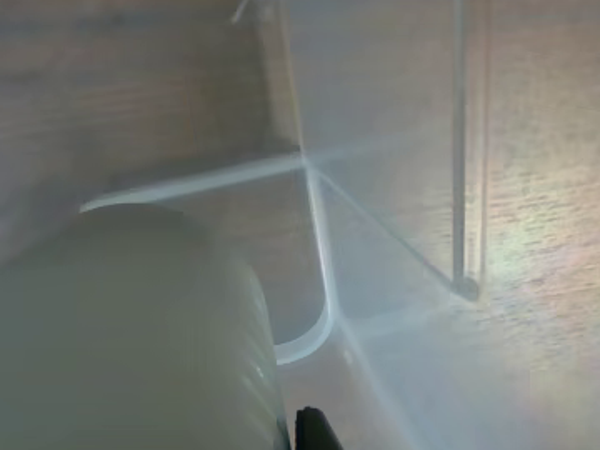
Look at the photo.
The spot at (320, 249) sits 19 cm from the camera.
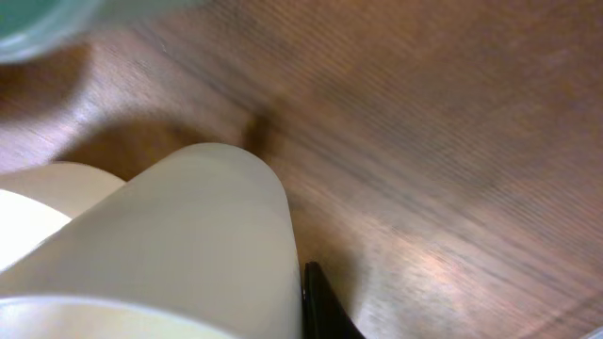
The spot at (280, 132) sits 14 cm from the camera.
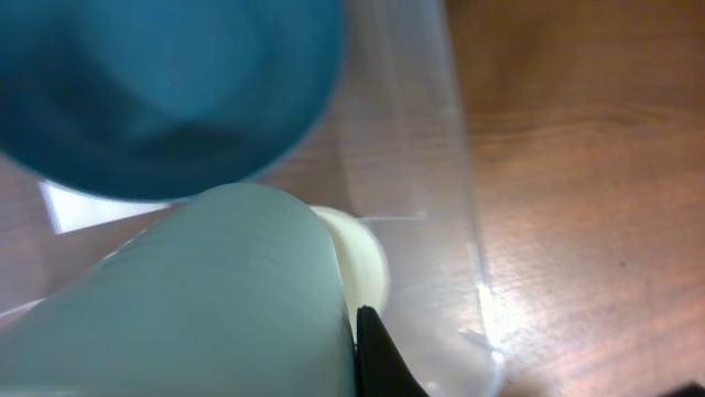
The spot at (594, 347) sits 38 cm from the camera.
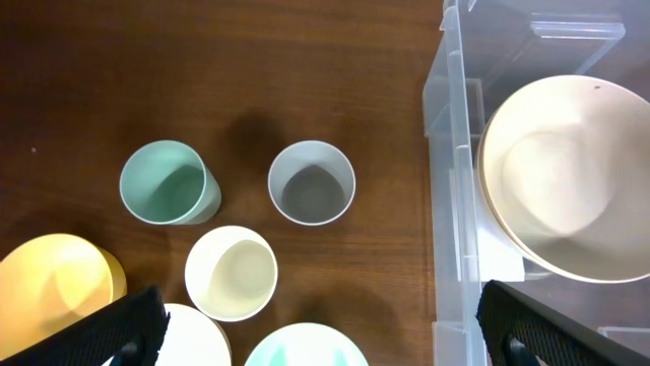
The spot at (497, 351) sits 9 cm from the camera.
